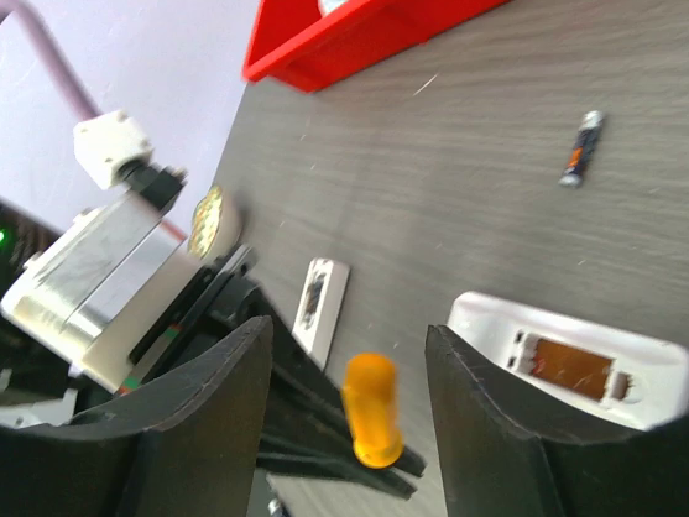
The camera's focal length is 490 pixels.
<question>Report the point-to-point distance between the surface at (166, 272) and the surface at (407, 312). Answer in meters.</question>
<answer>0.204 meters.</answer>
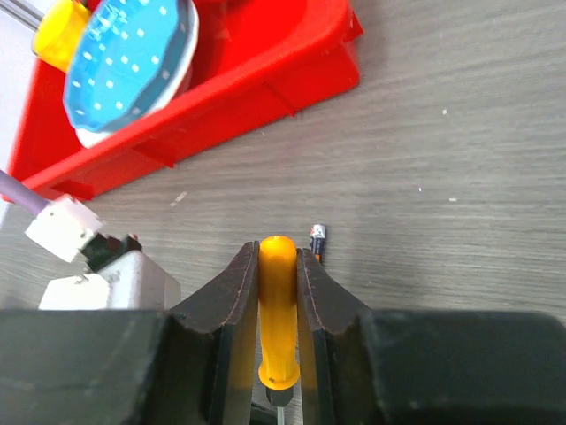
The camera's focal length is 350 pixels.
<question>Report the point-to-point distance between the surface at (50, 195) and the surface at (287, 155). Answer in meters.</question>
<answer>0.292 meters.</answer>
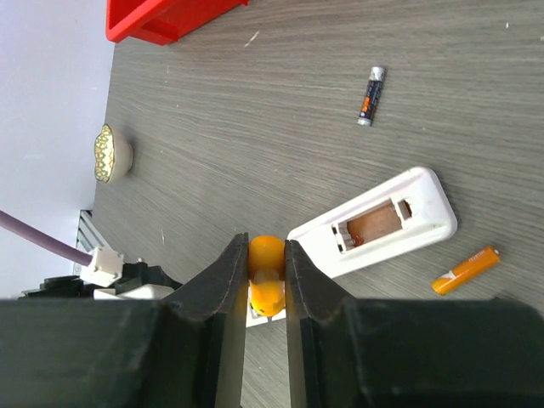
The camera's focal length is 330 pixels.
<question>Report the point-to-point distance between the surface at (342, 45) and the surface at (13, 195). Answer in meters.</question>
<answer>0.709 meters.</answer>
